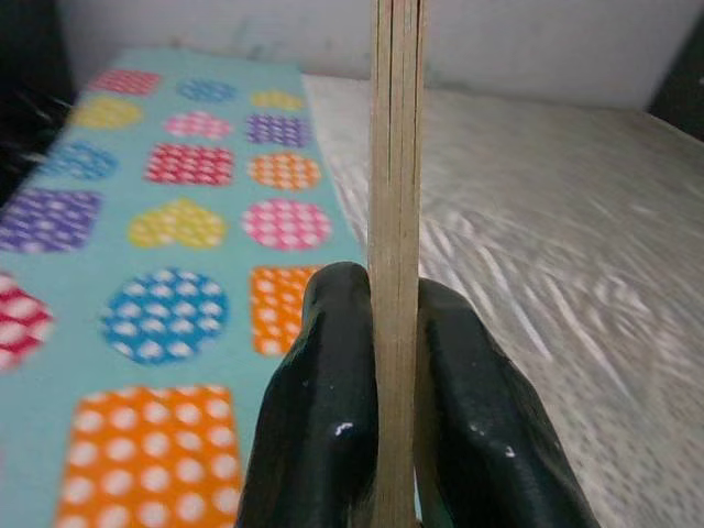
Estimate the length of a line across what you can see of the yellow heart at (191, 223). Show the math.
Actual size ≈ 12.3 cm
Endpoints: (131, 223), (224, 223)
Size in pixels = 224 - 131 = 93 px
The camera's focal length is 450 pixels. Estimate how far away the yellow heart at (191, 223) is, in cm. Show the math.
Distance = focal length × actual size / size in pixels = 450 × 12.3 / 93 = 59.5 cm
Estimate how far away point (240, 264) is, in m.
0.581
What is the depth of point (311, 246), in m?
0.636
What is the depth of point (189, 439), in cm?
39.1
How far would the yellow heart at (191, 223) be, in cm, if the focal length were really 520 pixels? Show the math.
Distance = focal length × actual size / size in pixels = 520 × 12.3 / 93 = 68.8 cm
